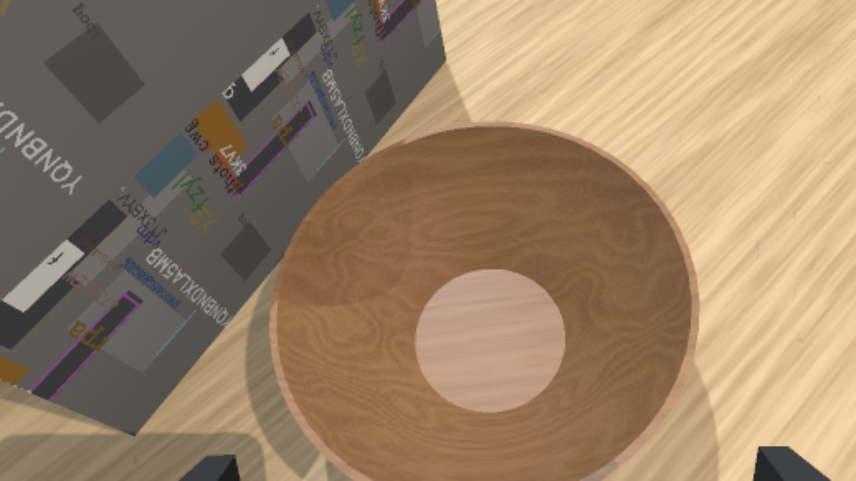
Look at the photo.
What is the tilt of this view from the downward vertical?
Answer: 33°
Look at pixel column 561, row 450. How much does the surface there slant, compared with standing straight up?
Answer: 37°
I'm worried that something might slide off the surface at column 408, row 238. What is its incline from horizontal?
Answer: 51°
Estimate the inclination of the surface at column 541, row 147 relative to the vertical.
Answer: 32°
